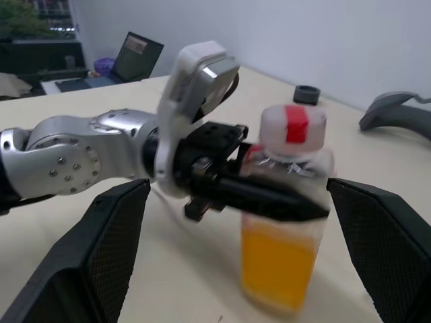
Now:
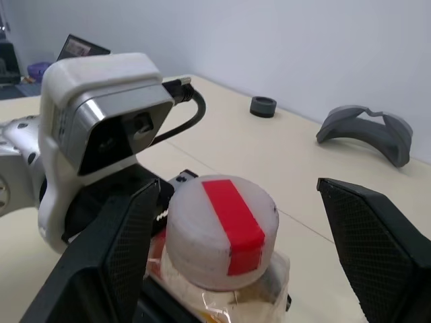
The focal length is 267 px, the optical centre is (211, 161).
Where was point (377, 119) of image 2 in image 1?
[427, 106]
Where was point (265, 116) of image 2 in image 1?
[308, 104]
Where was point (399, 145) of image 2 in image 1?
out of view
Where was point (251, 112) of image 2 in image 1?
[294, 100]
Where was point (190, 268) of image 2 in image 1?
moved
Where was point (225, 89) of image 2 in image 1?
[271, 78]
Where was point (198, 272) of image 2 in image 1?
moved
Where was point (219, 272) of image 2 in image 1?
moved
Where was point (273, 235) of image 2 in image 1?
moved
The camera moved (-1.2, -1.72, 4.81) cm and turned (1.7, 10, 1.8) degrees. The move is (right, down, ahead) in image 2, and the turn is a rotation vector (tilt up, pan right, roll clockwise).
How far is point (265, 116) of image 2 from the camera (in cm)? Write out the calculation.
In image 1: (308, 104)
Lens distortion: small
With the camera's turn undone = (308, 104) rotated by (-1.7, -10, -1.8) degrees = (256, 112)
Disparity in x = 256 - 265 = -9 px, too small to triangulate
Estimated depth ≈ 66.5 cm
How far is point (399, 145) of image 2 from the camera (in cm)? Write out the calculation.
In image 1: out of view, so can't triangulate
Estimated depth ≈ 50.8 cm
